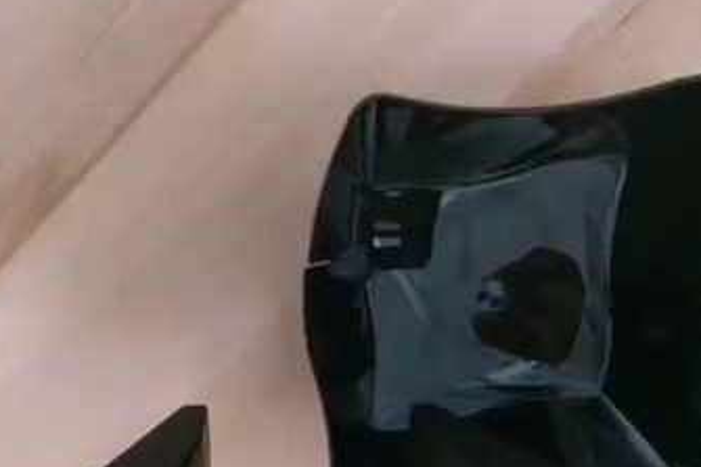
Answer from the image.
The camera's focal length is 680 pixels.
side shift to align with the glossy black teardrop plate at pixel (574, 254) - 37 mm to the right.
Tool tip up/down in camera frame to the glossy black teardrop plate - Up.
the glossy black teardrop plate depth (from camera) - 100 mm.
